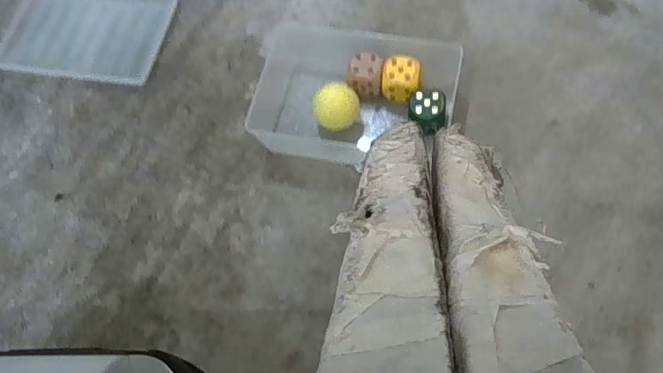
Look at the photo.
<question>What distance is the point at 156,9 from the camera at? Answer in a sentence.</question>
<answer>Its depth is about 96.0 centimetres.</answer>
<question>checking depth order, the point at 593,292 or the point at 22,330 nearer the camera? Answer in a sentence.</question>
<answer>The closer one is the point at 593,292.</answer>
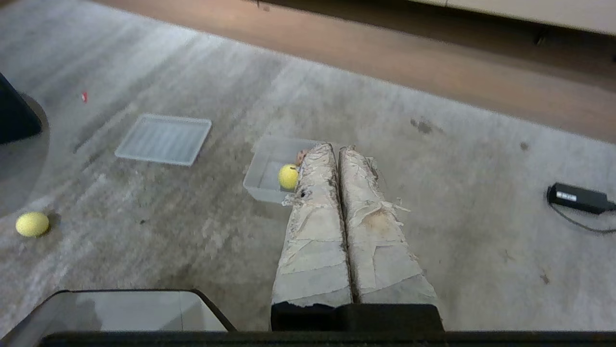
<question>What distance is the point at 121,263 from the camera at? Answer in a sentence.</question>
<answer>Its depth is about 79.5 centimetres.</answer>
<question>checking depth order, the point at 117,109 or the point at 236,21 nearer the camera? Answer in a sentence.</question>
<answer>The closer one is the point at 117,109.</answer>
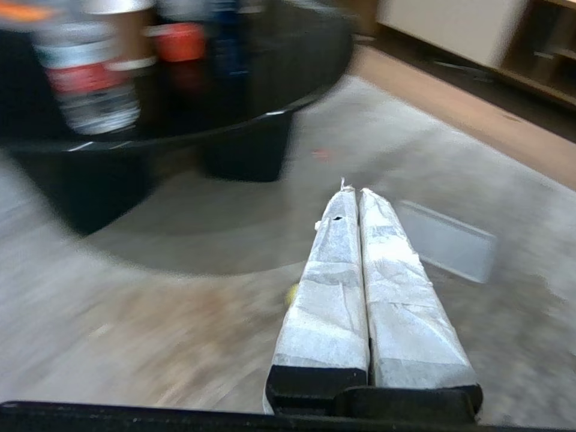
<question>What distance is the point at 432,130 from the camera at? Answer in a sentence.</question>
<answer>Its depth is about 140.3 centimetres.</answer>
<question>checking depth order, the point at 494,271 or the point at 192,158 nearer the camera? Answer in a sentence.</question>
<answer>The closer one is the point at 494,271.</answer>
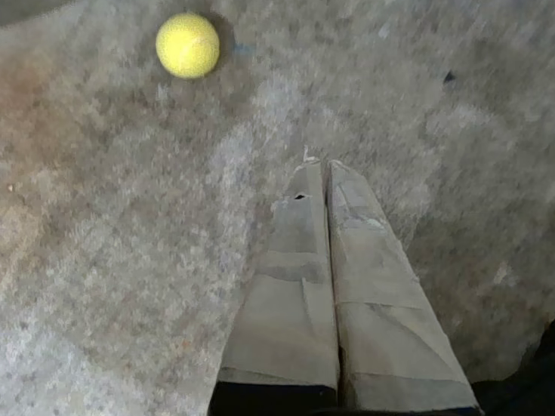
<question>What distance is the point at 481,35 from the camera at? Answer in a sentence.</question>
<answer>Its depth is about 55.3 centimetres.</answer>
